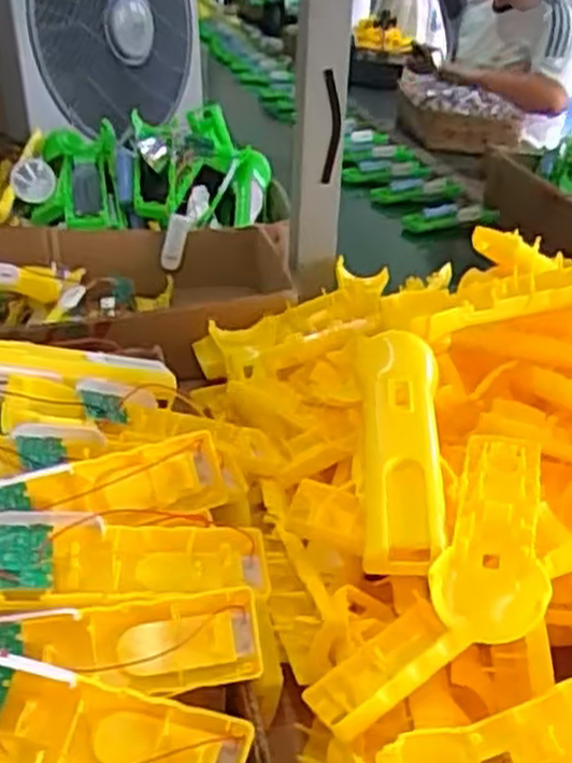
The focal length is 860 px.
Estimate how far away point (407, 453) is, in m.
0.445
